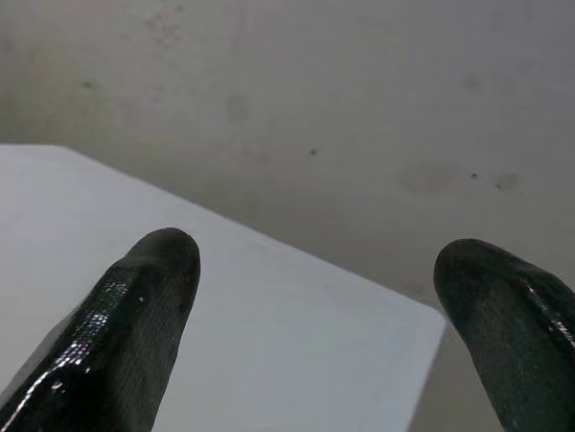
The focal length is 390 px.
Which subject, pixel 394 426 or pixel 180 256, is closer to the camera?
pixel 180 256

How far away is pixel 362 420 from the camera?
26.5 cm

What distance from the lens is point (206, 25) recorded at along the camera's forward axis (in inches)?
30.23

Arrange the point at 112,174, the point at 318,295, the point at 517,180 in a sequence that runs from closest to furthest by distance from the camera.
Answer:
the point at 318,295 < the point at 517,180 < the point at 112,174

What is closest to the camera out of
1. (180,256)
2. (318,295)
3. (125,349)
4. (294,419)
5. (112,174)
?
(125,349)

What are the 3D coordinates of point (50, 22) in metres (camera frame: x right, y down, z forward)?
(-0.534, -0.435, 0.879)

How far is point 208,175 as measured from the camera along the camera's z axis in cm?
81.0

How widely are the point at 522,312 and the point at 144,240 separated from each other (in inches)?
3.21

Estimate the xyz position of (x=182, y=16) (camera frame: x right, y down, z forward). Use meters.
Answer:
(-0.209, -0.397, 0.776)

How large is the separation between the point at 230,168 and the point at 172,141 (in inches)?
5.44

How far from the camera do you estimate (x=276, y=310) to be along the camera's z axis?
1.247 ft

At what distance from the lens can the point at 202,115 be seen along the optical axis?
793 millimetres

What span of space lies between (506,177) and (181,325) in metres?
0.536

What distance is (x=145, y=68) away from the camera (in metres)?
0.810

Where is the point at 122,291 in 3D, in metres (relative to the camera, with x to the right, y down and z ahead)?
(-0.029, 0.013, 0.068)

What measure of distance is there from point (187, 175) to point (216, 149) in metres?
0.085

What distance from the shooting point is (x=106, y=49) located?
2.729ft

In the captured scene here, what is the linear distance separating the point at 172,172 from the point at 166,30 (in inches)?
11.24

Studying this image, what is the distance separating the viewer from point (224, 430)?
0.765ft

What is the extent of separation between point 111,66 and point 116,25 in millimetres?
84

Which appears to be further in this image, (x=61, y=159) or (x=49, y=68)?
(x=49, y=68)

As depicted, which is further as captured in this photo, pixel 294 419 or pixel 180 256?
pixel 294 419

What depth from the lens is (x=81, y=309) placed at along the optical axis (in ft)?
0.210
